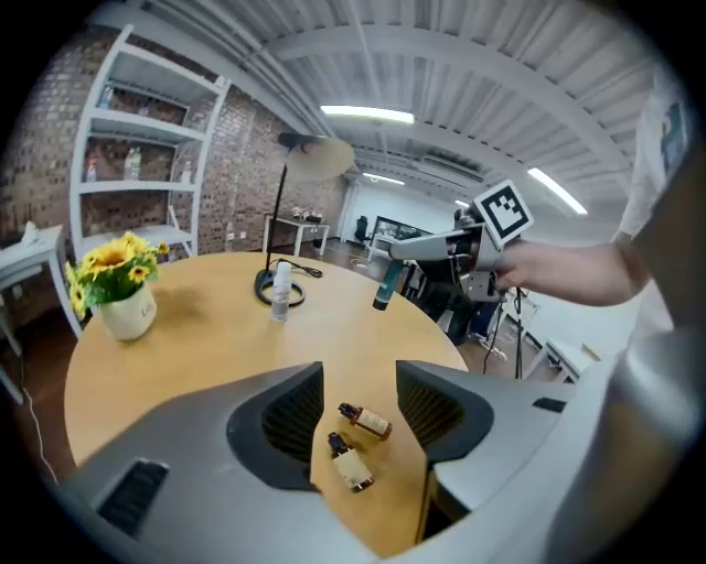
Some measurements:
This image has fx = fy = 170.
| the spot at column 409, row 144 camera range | 2988 mm |
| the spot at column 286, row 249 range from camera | 3420 mm |
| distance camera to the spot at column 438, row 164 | 3008 mm |
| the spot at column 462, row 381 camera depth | 63 mm |
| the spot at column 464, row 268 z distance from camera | 208 mm |
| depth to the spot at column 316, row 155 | 338 mm |
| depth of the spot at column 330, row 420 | 201 mm |
